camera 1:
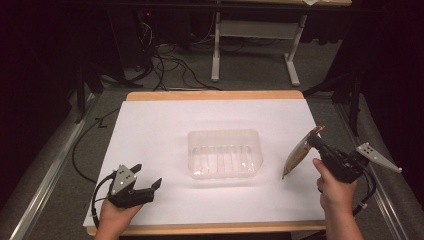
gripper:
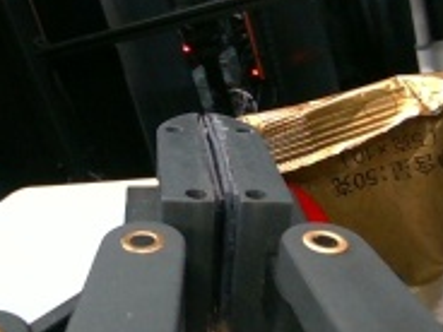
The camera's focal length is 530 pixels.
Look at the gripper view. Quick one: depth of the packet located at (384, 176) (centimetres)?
13.2
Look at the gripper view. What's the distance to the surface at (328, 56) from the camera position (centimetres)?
157.6
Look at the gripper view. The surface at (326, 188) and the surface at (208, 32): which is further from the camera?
surface at (208, 32)
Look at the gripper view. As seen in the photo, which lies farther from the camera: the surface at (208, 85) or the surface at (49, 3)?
surface at (208, 85)
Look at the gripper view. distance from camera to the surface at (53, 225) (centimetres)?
60.4
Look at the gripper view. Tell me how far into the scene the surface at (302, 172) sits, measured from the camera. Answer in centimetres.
13.2
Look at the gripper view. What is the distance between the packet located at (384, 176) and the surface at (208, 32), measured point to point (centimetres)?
195.2
